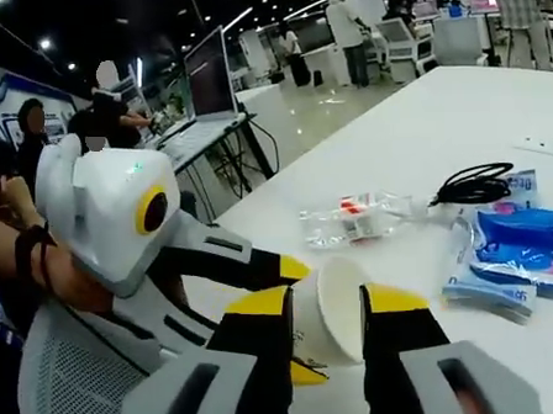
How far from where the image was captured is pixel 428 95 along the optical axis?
63.0 centimetres

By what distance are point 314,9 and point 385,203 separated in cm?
610.0

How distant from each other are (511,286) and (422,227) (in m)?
0.152

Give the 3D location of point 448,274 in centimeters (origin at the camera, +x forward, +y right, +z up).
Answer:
(23.5, 18.4, -8.0)

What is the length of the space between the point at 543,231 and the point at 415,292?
158mm

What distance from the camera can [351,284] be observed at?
0.478ft

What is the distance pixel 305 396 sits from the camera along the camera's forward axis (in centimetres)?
20.9

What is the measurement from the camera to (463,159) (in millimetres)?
359

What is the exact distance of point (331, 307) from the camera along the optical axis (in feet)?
0.408

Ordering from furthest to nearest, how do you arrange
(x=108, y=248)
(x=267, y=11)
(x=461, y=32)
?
(x=267, y=11), (x=461, y=32), (x=108, y=248)

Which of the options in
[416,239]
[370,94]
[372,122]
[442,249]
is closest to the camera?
[442,249]

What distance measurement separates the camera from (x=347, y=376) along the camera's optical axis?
20.8 cm

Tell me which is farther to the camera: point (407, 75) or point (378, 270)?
point (407, 75)

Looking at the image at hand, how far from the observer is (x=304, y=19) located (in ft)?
14.514

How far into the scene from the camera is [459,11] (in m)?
1.814

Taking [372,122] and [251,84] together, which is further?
[251,84]

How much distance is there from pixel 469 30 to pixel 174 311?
8.521ft

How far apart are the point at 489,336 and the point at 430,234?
6.31 inches

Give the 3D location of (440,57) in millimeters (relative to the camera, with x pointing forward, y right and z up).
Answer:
(1741, 1450, 1365)

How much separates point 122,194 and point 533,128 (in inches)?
24.69

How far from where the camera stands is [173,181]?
0.140m

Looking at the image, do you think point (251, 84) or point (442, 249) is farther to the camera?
point (251, 84)

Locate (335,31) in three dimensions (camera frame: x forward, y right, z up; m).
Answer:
(2.980, 0.730, 2.453)
